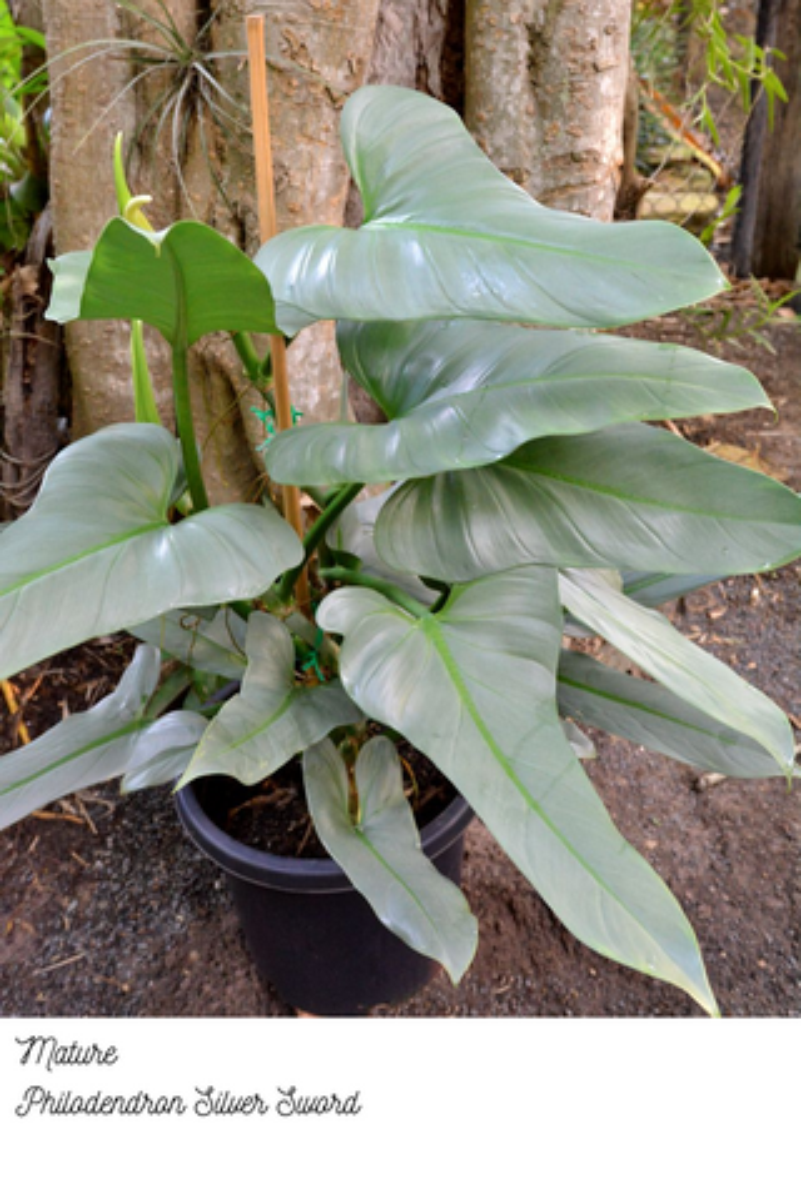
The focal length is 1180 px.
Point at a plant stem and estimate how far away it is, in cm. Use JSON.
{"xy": [186, 426], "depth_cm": 96.5}
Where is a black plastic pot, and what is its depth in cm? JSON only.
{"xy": [321, 917], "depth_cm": 112.5}
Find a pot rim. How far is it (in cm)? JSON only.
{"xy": [296, 866], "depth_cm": 102.8}
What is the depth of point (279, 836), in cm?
115.4
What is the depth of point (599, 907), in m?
0.738
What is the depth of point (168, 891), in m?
1.388
